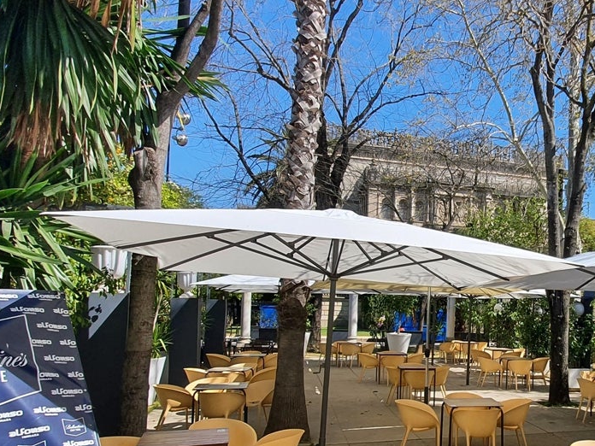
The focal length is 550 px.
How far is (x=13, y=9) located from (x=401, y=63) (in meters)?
10.9

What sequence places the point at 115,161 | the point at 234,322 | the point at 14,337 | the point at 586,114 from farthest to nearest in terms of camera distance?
1. the point at 234,322
2. the point at 586,114
3. the point at 115,161
4. the point at 14,337

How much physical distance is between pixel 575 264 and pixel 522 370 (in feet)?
21.3

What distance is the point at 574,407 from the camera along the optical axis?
978 centimetres

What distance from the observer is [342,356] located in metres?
16.6

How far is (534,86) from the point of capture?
1033 centimetres

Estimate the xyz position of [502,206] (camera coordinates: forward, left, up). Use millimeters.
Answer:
(22191, -7954, 574)

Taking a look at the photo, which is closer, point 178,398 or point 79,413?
point 79,413

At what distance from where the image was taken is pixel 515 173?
22121 millimetres

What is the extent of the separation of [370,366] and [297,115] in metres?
7.68

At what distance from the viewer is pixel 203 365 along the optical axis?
13.7 meters

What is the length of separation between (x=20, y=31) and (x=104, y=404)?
192 inches

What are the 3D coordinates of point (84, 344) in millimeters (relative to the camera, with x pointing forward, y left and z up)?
(7488, 2992, -1711)

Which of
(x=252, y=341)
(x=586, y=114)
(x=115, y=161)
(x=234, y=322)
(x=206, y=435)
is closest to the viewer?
(x=206, y=435)

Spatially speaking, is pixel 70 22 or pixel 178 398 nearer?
pixel 70 22

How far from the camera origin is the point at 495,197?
24.4 m

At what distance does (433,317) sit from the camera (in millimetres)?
24164

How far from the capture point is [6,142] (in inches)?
196

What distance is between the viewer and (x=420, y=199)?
22508 millimetres

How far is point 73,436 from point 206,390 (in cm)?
355

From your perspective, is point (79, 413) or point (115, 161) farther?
point (115, 161)

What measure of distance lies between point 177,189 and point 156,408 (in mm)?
9672

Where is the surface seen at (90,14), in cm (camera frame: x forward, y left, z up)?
(552, 203, 201)
